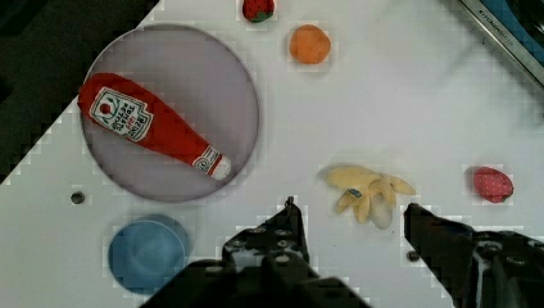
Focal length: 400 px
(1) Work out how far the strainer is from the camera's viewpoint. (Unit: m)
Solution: The camera can't see the strainer from here.
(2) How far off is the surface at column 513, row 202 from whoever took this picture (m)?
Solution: 0.587 meters
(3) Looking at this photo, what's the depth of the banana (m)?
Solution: 0.578 meters
